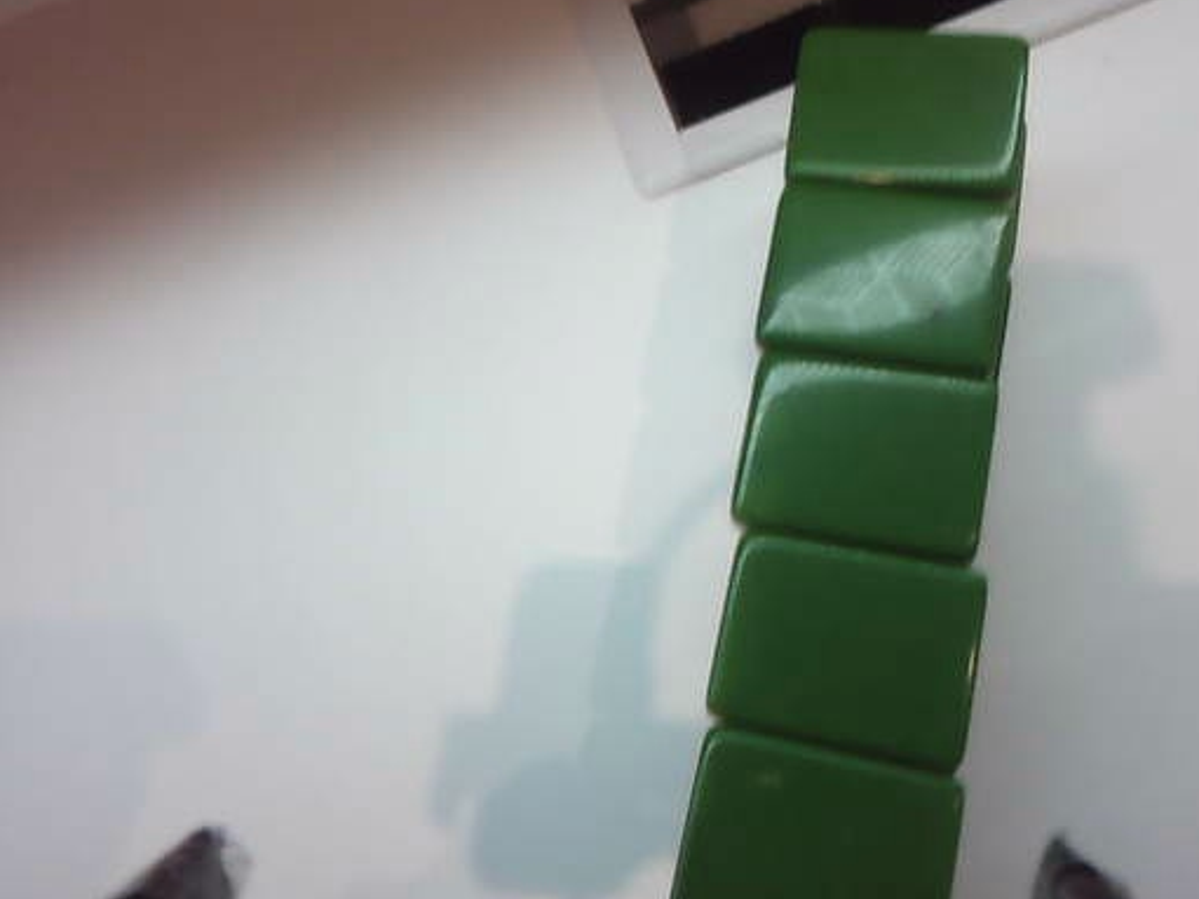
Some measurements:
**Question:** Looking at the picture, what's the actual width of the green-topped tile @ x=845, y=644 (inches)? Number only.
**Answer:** 1.7

